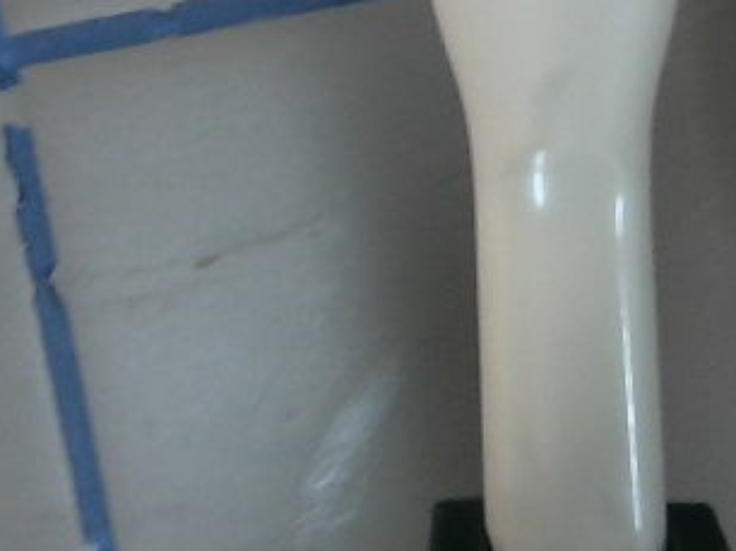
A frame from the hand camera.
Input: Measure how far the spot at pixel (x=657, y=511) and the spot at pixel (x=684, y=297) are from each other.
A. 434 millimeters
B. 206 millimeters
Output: B
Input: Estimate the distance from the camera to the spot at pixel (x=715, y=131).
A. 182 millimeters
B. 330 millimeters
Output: B
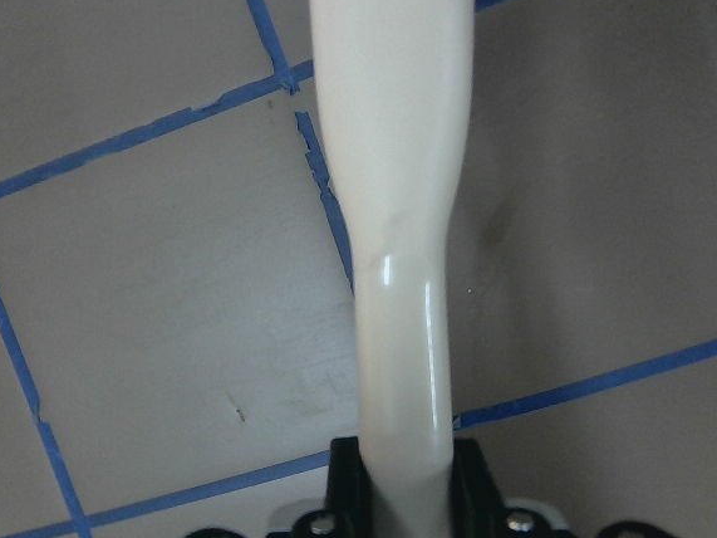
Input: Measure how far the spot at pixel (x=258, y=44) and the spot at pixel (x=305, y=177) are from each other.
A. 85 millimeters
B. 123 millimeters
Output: A
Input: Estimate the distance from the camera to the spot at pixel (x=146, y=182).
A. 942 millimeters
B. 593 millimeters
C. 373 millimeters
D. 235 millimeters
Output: C
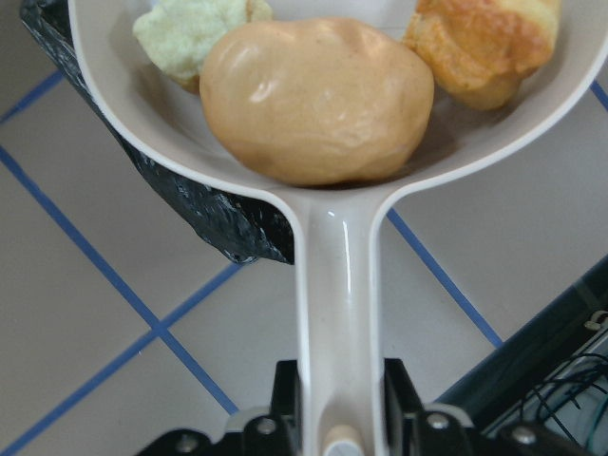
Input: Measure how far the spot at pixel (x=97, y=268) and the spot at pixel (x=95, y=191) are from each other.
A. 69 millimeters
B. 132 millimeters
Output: A
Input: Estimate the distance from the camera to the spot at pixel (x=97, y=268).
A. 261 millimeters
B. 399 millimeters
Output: B
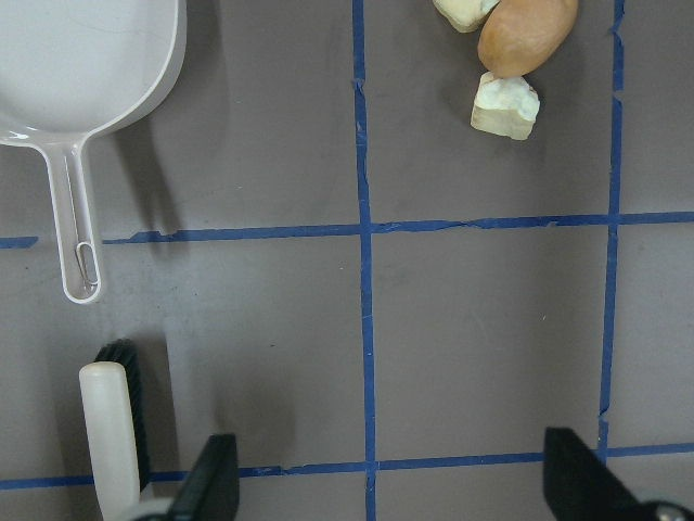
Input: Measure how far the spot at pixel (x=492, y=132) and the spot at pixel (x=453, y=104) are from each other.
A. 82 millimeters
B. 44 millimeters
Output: B
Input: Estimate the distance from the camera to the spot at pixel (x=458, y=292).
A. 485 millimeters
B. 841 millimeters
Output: A
